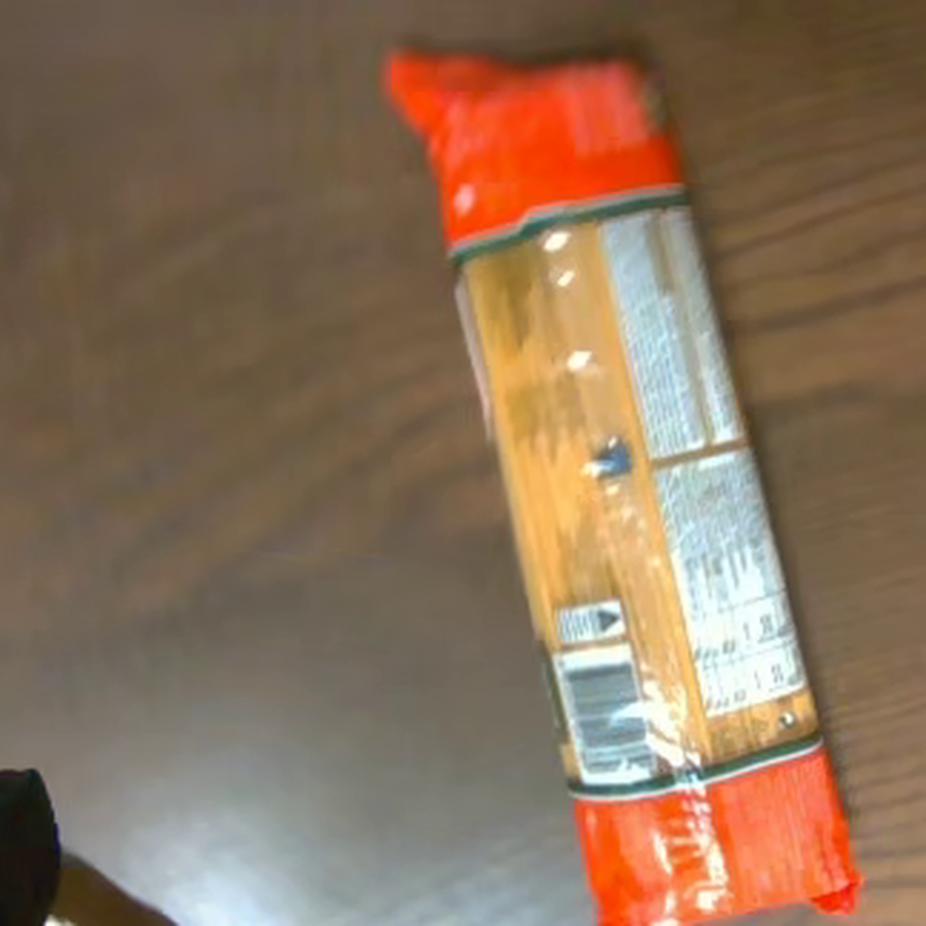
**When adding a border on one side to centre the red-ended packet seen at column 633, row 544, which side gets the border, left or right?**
right

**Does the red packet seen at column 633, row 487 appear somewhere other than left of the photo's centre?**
yes

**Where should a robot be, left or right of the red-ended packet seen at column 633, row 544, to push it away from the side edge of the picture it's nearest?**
right

